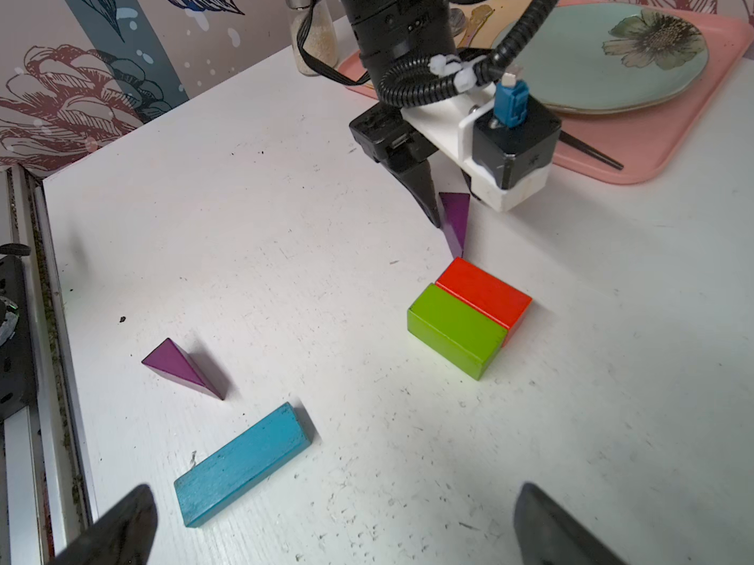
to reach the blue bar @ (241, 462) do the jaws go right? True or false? false
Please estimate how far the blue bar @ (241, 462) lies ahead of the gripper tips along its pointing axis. About 0.104 m, forward only.
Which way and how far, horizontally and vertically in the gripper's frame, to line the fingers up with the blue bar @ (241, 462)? Shift 0.064 m left and 0.110 m down.
